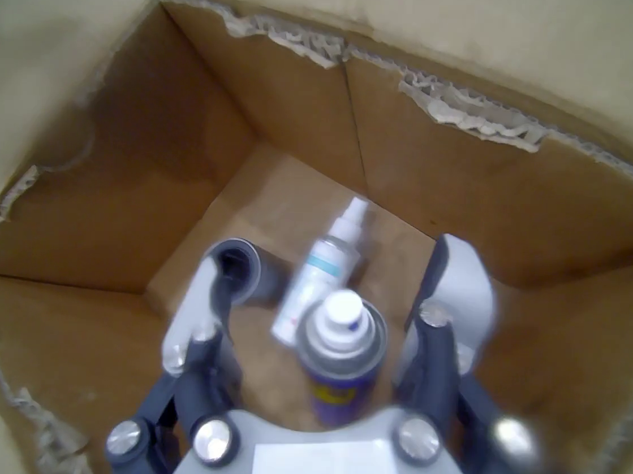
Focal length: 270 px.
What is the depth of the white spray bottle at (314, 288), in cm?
22.4
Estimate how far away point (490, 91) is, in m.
0.087
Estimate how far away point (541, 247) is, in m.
0.136
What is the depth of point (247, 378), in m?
0.251
